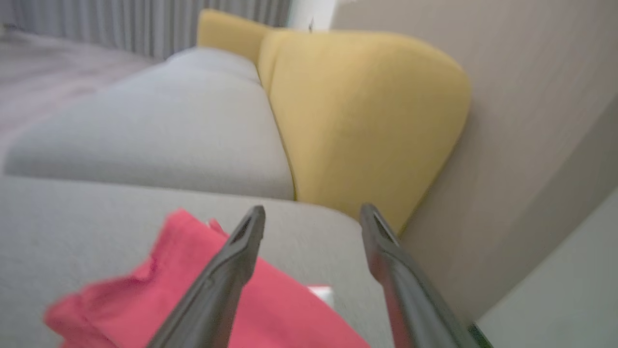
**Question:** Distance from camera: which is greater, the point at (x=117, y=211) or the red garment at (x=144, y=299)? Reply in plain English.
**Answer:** The point at (x=117, y=211), by depth.

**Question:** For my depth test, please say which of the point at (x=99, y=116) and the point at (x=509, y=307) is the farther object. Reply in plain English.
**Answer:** The point at (x=509, y=307), I'd say.

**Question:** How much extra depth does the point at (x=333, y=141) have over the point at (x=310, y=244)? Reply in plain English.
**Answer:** 149mm, approximately.

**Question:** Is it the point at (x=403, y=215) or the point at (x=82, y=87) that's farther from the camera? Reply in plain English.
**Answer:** The point at (x=82, y=87) is farther.

